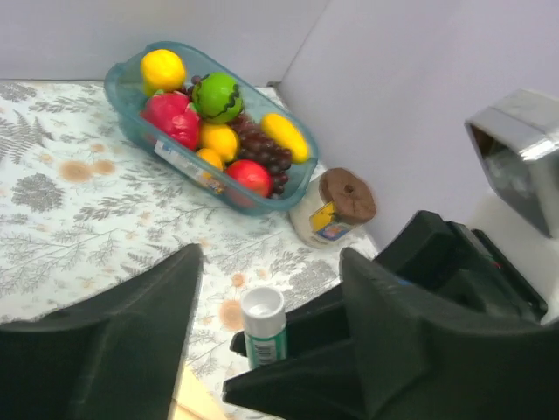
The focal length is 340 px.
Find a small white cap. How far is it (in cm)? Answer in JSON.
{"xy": [263, 304], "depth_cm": 14.5}
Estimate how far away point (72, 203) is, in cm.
47.5
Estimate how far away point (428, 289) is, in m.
0.152
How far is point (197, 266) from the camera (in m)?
0.148
